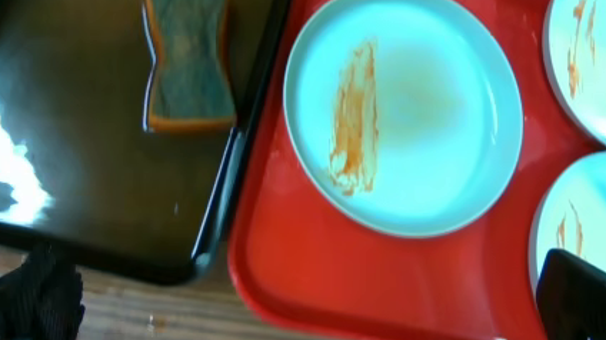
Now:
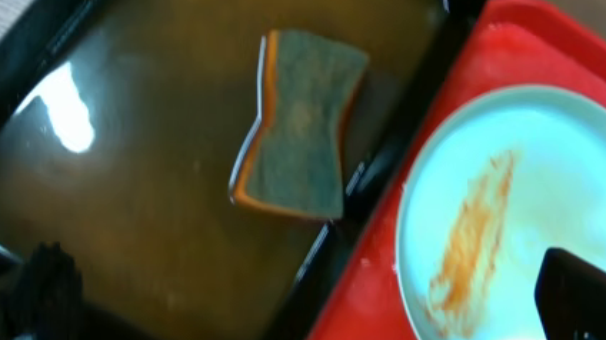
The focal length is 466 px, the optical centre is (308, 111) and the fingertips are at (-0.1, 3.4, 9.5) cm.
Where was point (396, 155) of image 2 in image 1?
[270, 58]
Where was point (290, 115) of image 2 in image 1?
[174, 46]
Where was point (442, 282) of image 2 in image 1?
[338, 153]
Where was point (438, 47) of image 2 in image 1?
out of view
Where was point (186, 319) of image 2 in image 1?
[135, 230]
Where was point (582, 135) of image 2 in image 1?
[421, 15]
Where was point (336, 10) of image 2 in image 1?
out of view
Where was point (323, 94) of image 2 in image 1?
[197, 25]
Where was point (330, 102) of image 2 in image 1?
[205, 31]
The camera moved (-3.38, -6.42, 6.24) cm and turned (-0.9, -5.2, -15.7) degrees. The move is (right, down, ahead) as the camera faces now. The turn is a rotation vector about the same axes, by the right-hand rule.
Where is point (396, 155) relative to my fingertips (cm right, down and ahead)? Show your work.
In image 1: (270, 58)
Lens distortion: small
With the camera's turn undone = (270, 58) rotated by (0.9, 5.2, 15.7) degrees = (329, 48)
Shift in y = 48 - 155 = -107 px
Pixels from centre = 48 - 111 = -63 px
Depth = (focal length * move down - pixels from centre * move ahead) / shift = (466 * (-6.42) - (-63) * 6.24) / (-107) = (-2991.72 - (-393.12)) / (-107) = -2598.6 / (-107) = 24.3 cm
Right of the camera = (x - centre x) * depth / focal length = (396 - 308) * 24.3 / 466 = 4.6 cm
Down from the camera = (y - centre y) * depth / focal length = (155 - 111) * 24.3 / 466 = 2.3 cm
From the fingertips = (right, down, depth) - fingertips = (4.6, 2.3, 24.3) - (-0.1, 3.4, 9.5) = (4.7, -1.1, 14.8) cm
If I closed now, would that point be between the fingertips? no
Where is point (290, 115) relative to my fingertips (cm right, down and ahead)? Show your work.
In image 1: (174, 46)
Lens distortion: small
With the camera's turn undone = (174, 46) rotated by (0.9, 5.2, 15.7) degrees = (241, 12)
Shift in y = 12 - 115 = -103 px
Pixels from centre = 12 - 111 = -99 px
Depth = (focal length * move down - pixels from centre * move ahead) / shift = (466 * (-6.42) - (-99) * 6.24) / (-103) = (-2991.72 - (-617.76)) / (-103) = -2373.96 / (-103) = 23.0 cm
Right of the camera = (x - centre x) * depth / focal length = (290 - 308) * 23.0 / 466 = -0.9 cm
Down from the camera = (y - centre y) * depth / focal length = (115 - 111) * 23.0 / 466 = 0.2 cm
From the fingertips = (right, down, depth) - fingertips = (-0.9, 0.2, 23.0) - (-0.1, 3.4, 9.5) = (-0.8, -3.2, 13.5) cm
If I closed now, would that point be between the fingertips? no
